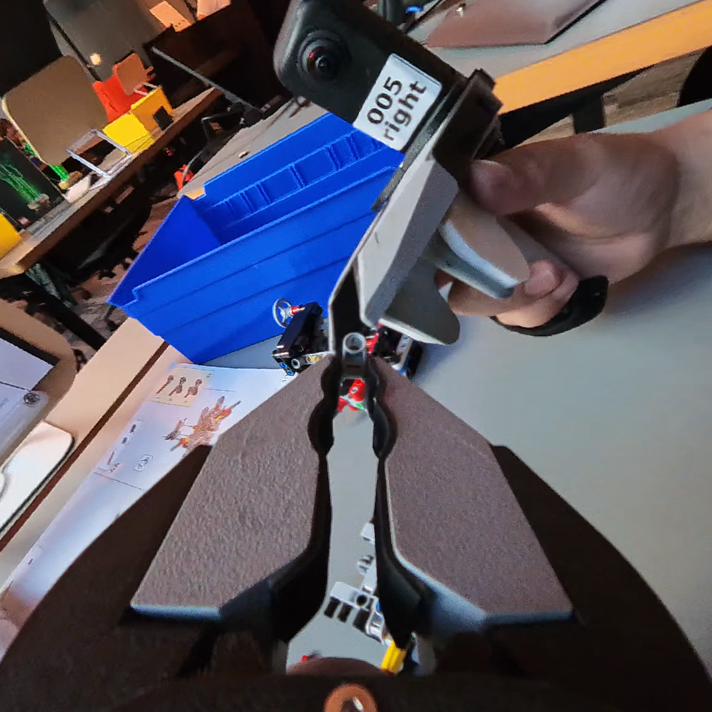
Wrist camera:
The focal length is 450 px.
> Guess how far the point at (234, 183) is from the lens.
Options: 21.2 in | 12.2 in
21.2 in
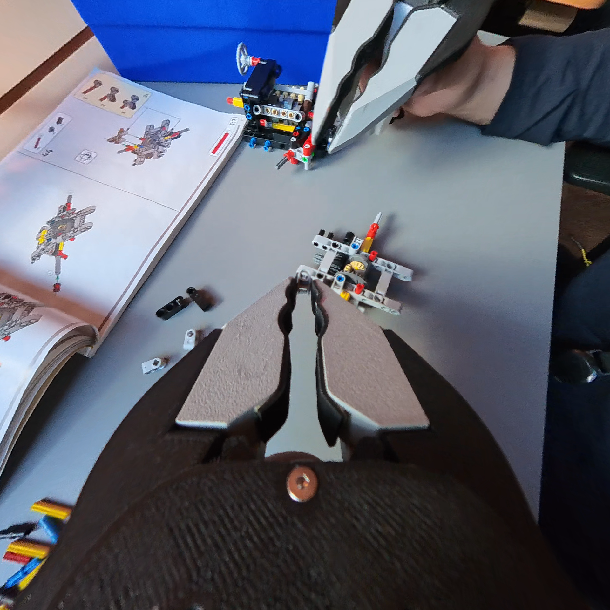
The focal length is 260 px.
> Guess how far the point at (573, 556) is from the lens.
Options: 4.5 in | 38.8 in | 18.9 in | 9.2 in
9.2 in
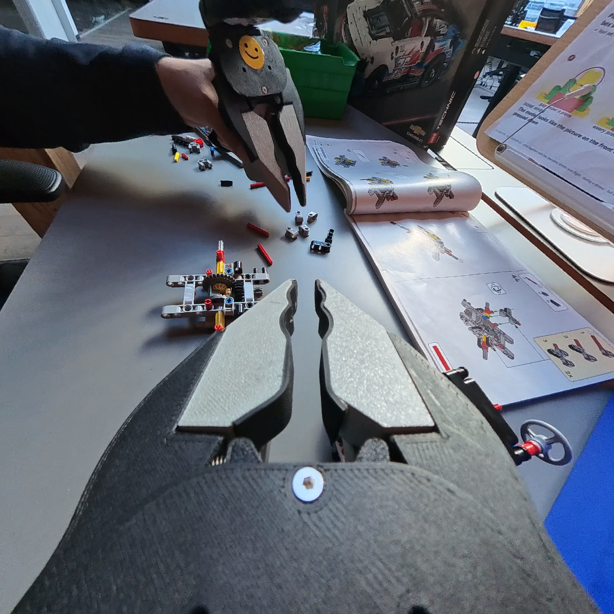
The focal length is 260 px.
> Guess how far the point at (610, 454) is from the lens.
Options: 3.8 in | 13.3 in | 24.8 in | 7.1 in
7.1 in
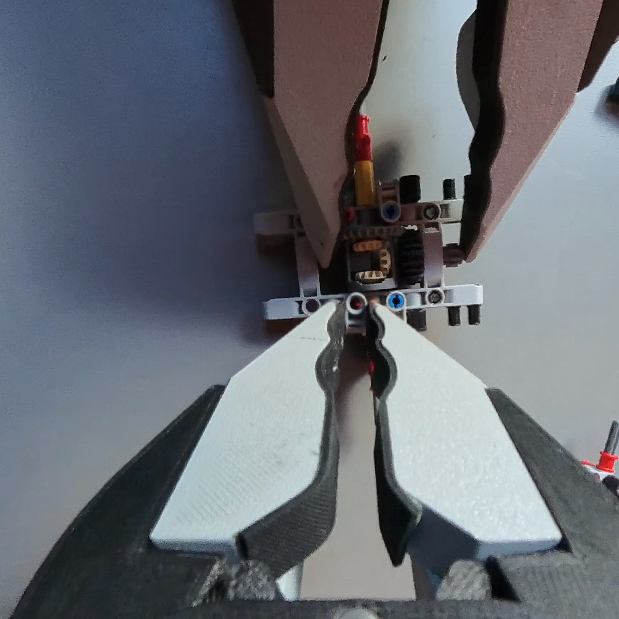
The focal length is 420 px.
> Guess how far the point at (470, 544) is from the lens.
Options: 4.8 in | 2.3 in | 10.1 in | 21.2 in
2.3 in
